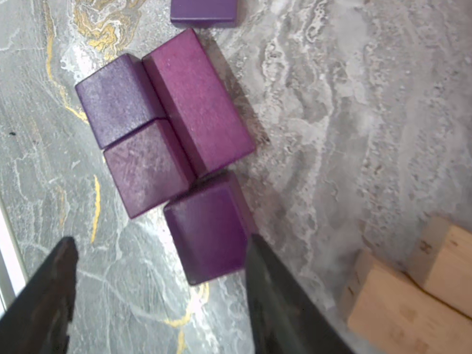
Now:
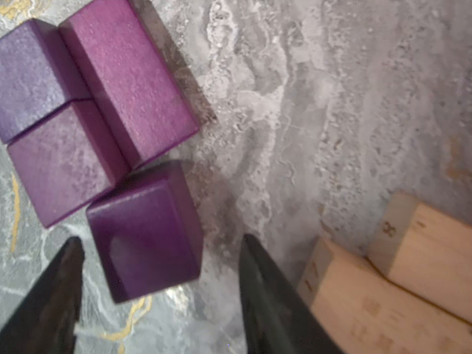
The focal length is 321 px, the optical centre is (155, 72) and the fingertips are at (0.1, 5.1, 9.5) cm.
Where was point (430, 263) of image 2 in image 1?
[463, 279]
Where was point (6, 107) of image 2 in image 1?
[104, 121]
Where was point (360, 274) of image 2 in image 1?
[397, 283]
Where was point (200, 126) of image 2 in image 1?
[256, 146]
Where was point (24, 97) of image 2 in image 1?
[118, 114]
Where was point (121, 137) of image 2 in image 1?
[190, 151]
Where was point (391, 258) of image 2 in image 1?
[427, 272]
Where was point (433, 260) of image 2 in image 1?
[466, 276]
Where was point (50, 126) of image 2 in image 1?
[138, 137]
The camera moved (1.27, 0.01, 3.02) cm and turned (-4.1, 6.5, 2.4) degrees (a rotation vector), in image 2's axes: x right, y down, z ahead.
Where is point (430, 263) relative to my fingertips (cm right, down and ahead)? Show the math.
In image 1: (463, 279)
Lens distortion: small
Corrected for the turn = (463, 279) rotated by (4.1, -6.5, -2.4) degrees = (397, 220)
Parallax in y = 220 - 263 = -43 px
Pixels from centre = 220 - 72 = 148 px
Depth = (focal length * move down - pixels from centre * move ahead) / parallax = (321 * 0.01 - 148 * 3.02) / (-43) = (3.21 - 446.96) / (-43) = -443.75 / (-43) = 10.3 cm
Right of the camera: about 8.8 cm
Down from the camera: about 5.8 cm
Offset = (right, down, depth) - fingertips = (8.8, 5.8, 10.3) - (0.1, 5.1, 9.5) = (8.7, 0.7, 0.8) cm
Between the fingers? no
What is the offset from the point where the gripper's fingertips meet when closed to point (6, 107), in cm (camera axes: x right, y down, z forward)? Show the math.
In image 1: (104, 121)
Lens distortion: small
Corrected for the turn = (104, 121) rotated by (4.1, -6.5, -2.4) degrees = (68, 101)
Parallax in x = 68 - 6 = 62 px
Pixels from centre = 68 - 155 = -87 px
Depth = (focal length * move right - pixels from centre * move ahead) / parallax = (321 * 1.27 - (-87) * 3.02) / 62 = (407.67 - (-262.74)) / 62 = 670.41 / 62 = 10.8 cm
Right of the camera = (x - centre x) * depth / focal length = (6 - 155) * 10.8 / 321 = -5.0 cm
Down from the camera = (y - centre y) * depth / focal length = (107 - 72) * 10.8 / 321 = 1.2 cm
Offset = (right, down, depth) - fingertips = (-5.0, 1.2, 10.8) - (0.1, 5.1, 9.5) = (-5.1, -3.9, 1.3) cm
Between the fingers? no
